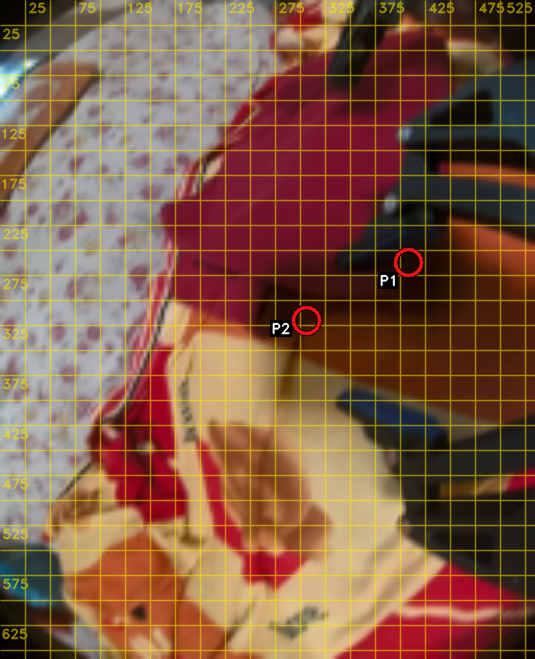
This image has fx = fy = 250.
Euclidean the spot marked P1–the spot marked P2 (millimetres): 69
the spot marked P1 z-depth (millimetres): 107
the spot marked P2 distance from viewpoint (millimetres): 151
